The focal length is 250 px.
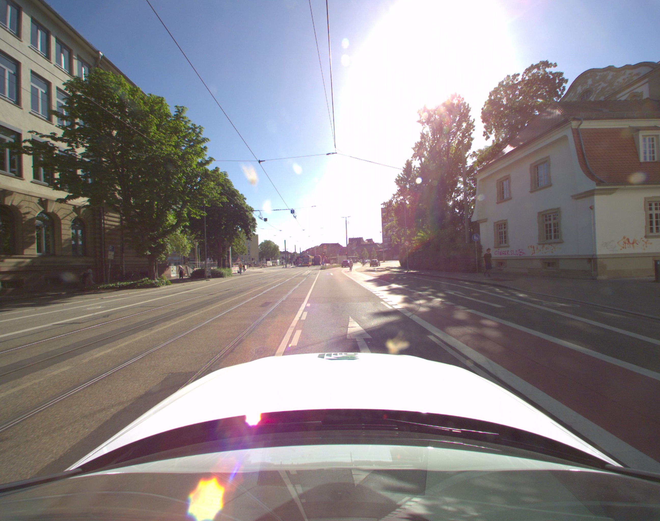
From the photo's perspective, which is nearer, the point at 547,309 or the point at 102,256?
the point at 547,309

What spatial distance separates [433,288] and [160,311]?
1164 centimetres

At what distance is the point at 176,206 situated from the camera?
20.4 m

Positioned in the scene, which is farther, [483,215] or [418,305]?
[483,215]

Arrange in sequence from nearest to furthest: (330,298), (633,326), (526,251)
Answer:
(633,326) → (330,298) → (526,251)

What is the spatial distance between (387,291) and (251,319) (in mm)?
7069

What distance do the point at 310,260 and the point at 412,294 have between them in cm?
6457

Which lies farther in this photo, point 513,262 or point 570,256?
point 513,262

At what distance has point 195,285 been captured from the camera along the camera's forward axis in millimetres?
20476

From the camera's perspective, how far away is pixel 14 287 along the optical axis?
49.4 feet

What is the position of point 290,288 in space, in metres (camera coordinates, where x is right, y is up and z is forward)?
(-2.65, -1.72, 14.69)

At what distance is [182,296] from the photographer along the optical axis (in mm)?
12612

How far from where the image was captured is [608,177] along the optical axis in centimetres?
1174

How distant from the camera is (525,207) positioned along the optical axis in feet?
52.4

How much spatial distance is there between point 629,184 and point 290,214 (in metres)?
19.5

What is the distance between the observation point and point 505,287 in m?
12.3

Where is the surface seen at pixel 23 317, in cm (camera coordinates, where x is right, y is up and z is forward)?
(-1088, -200, 863)

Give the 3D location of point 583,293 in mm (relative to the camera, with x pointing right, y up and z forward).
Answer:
(9265, -1279, 9200)

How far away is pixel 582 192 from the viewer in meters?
12.1

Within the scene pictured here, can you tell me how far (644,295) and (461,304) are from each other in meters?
6.09

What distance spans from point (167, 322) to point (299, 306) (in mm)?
3753

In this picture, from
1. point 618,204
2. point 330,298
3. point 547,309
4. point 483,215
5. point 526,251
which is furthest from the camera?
point 483,215

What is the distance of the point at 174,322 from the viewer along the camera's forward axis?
663 cm
